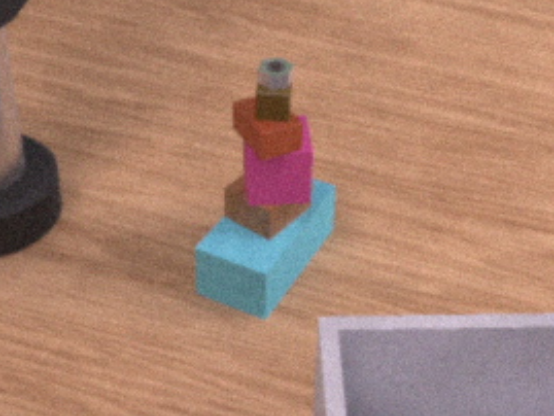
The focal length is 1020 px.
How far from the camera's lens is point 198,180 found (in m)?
0.647

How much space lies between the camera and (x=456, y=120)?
2.313 ft

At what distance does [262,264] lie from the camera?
21.21 inches

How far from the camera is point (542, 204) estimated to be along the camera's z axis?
635mm

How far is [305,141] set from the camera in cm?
53.2
